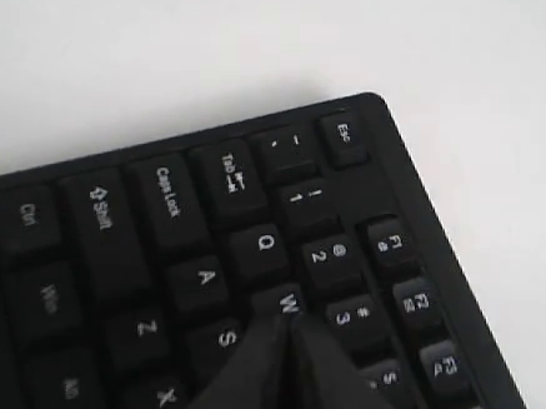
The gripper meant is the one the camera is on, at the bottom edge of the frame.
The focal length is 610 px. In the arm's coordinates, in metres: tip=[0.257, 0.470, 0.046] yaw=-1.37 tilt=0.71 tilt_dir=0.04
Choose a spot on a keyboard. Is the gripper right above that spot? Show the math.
Keyboard: pixel (103, 280)
Spot straight below the gripper: (248, 406)
Offset right in the picture ~ -0.042 m
Offset up in the picture ~ 0.029 m
Picture right, in the arm's axes = (cos(yaw), sin(yaw)) = (cos(-1.37), sin(-1.37)) = (0.199, -0.980)
Picture up, in the arm's axes = (-sin(yaw), cos(yaw)) = (0.980, 0.199)
Move = offset right * picture right + offset up * picture up = -0.042 * (0.199, -0.980) + 0.029 * (0.980, 0.199) = (0.020, 0.047) m
Goal = tip + move = (0.257, 0.470) + (0.020, 0.047) = (0.277, 0.517) m
Length of the move = sqrt(0.020**2 + 0.047**2) = 0.051 m
Lined up (within 0.02 m)? 0.051 >= 0.02, so no
